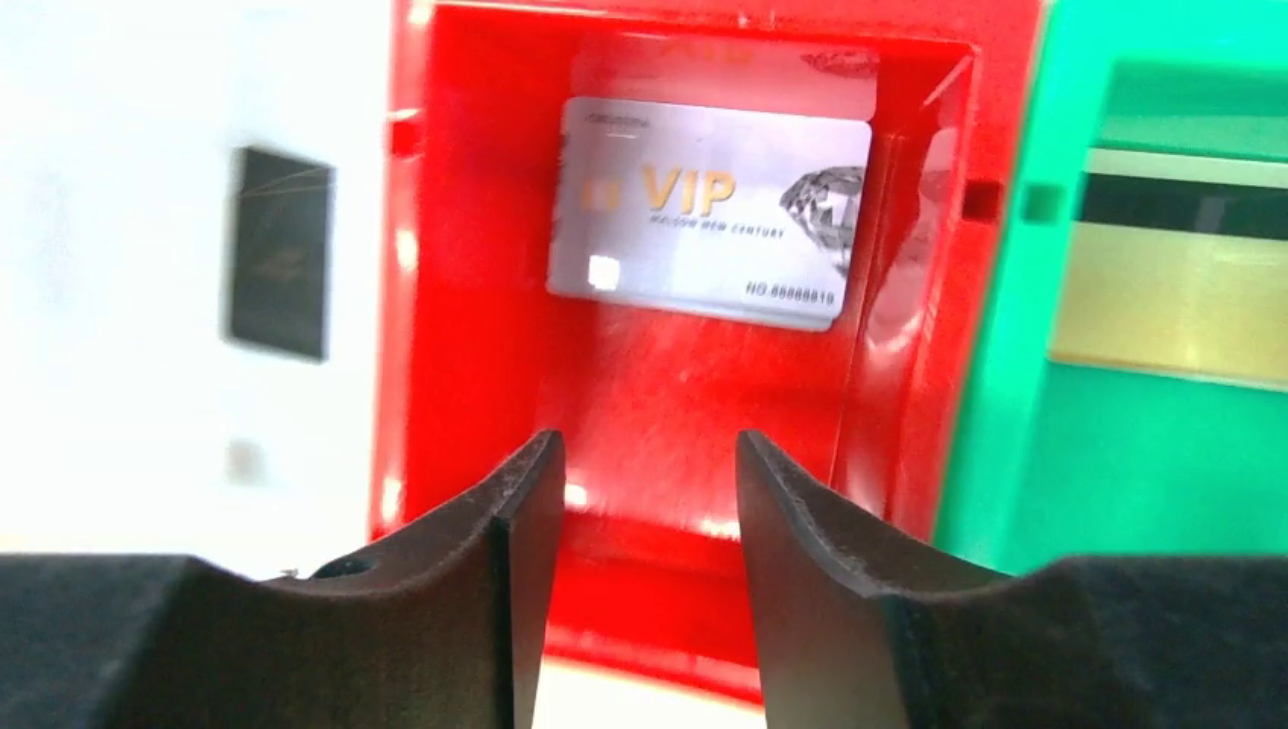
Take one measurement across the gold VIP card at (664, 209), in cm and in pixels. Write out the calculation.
Real size: about 8.8 cm
Edges: (558, 199), (853, 227)
Apparent size = sqrt((853 - 558)^2 + (227 - 199)^2) = 296 px
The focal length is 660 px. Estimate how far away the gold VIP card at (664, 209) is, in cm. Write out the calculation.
Depth = focal length * real size / apparent size = 660 * 8.8 / 296 = 19.6 cm
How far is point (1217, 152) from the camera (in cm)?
17.5
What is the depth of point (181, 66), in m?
0.227
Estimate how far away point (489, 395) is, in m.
0.182
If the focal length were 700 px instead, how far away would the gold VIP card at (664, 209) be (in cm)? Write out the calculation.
Depth = focal length * real size / apparent size = 700 * 8.8 / 296 = 20.8 cm
